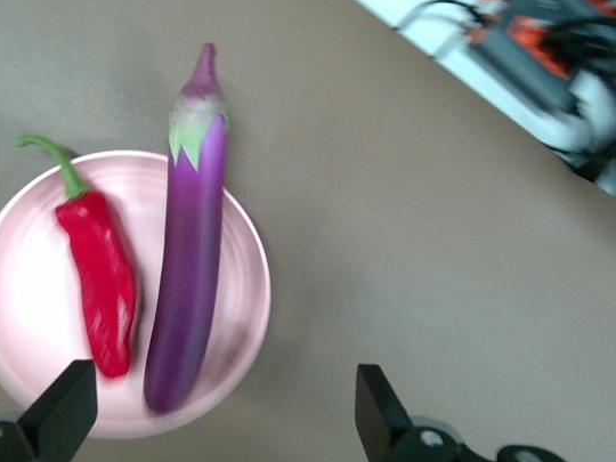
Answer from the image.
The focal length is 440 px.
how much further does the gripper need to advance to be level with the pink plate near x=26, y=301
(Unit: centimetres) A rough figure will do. 15 cm.
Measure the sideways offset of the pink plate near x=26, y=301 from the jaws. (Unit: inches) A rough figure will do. Left: 6 in.
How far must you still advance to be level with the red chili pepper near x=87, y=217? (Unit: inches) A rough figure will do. 5 in.
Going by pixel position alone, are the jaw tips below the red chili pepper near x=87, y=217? Yes.
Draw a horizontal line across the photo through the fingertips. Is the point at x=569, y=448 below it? Yes.
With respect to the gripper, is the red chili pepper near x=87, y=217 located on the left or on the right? Left.
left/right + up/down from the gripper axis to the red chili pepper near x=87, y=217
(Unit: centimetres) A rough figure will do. Left: 10 cm, then up: 5 cm.
